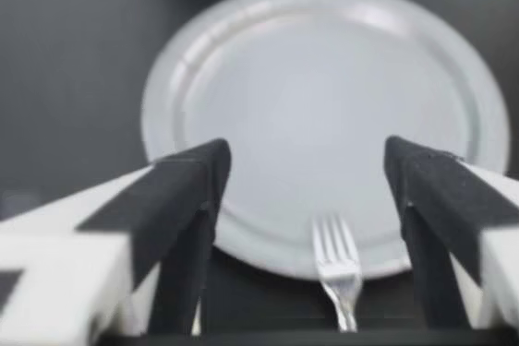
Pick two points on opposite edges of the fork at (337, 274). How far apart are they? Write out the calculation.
True span ≈ 2.6 cm
Edges: (318, 278), (361, 270)
Apparent span = √((361 − 318)² + (278 − 270)²) = 44 px
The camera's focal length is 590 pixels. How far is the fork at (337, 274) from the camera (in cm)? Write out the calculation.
Distance = focal length × true span ÷ apparent span = 590 × 2.6 ÷ 44 = 34.9 cm
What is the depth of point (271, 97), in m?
0.45
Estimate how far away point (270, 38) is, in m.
0.48
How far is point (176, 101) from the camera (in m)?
0.44
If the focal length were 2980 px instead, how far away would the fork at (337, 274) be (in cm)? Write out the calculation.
Distance = focal length × true span ÷ apparent span = 2980 × 2.6 ÷ 44 = 176.1 cm
